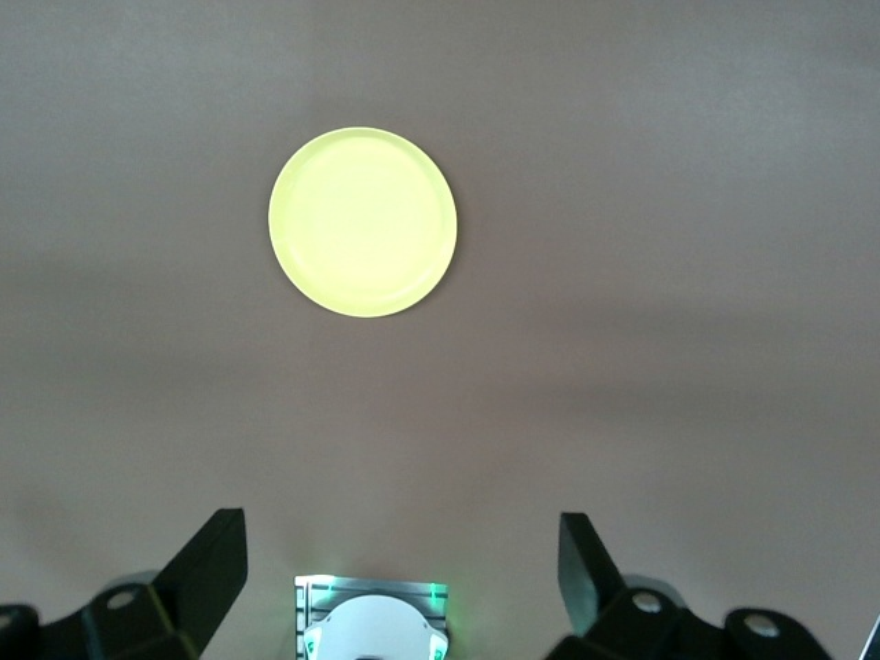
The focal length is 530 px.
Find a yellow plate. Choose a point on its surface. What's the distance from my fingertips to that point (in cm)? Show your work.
Where the fingertips would meet: pixel (408, 525), depth ~ 16.4 cm
Yellow plate: pixel (362, 206), depth ~ 53.1 cm
Ahead = object depth - fingertip depth = 53.1 - 16.4 = 36.7 cm
Right of the fingertips ~ -7.0 cm
Down from the fingertips ~ -18.5 cm
Distance = sqrt(ahead**2 + right**2 + down**2) = sqrt(36.7**2 + (-7.0)**2 + (-18.5)**2) = 41.7 cm
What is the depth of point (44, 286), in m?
0.56
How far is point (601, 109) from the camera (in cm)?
50.7
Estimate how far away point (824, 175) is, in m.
0.53
